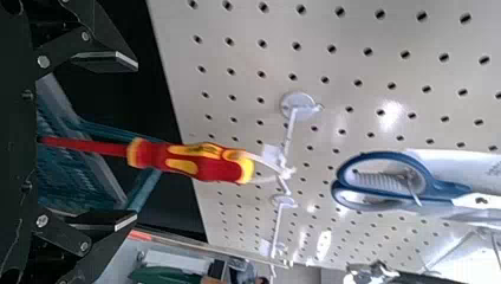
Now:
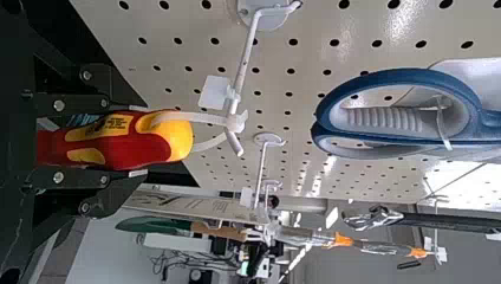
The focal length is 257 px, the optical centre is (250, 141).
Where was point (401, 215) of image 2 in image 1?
[397, 273]
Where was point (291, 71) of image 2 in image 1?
[310, 148]
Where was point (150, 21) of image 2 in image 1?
[219, 106]
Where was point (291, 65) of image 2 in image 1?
[311, 144]
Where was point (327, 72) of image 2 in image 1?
[336, 151]
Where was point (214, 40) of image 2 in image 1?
[260, 122]
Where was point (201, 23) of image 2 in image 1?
[254, 111]
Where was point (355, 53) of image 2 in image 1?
[355, 140]
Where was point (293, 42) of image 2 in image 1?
[314, 128]
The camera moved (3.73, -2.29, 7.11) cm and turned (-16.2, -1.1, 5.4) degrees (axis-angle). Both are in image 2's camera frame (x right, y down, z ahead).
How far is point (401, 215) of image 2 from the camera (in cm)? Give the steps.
Match in image 1: (397, 273)
Lens distortion: small
Corrected for the turn = (397, 273) rotated by (16.2, 1.1, -5.4) degrees = (398, 179)
Parallax in y = 179 - 215 = -36 px
Pixels from centre = 179 - 141 = 38 px
Depth = (focal length * move down - pixels from centre * move ahead) / parallax = (257 * (-2.29) - 38 * 7.11) / (-36) = (-588.53 - 270.18) / (-36) = -858.71 / (-36) = 23.9 cm
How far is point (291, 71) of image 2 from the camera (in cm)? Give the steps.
Match in image 1: (310, 148)
Lens distortion: small
Corrected for the turn = (310, 148) rotated by (16.2, 1.1, -5.4) degrees = (314, 68)
Parallax in x = 314 - 291 = 23 px
Pixels from centre = 314 - 250 = 64 px
Depth = (focal length * move right - pixels from centre * move ahead) / parallax = (257 * 3.73 - 64 * 7.11) / 23 = (958.61 - 455.04) / 23 = 503.57 / 23 = 21.9 cm
